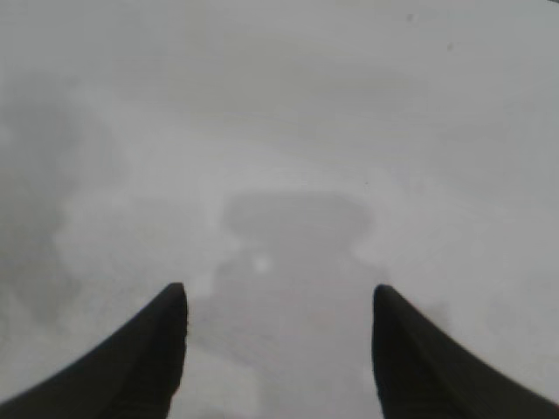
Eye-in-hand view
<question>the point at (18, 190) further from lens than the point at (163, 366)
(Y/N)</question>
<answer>Y</answer>
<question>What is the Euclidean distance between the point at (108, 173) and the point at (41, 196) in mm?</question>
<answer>approximately 42 mm</answer>
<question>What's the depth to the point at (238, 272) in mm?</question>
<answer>approximately 252 mm</answer>
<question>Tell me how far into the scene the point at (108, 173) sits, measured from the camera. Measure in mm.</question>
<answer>approximately 266 mm</answer>
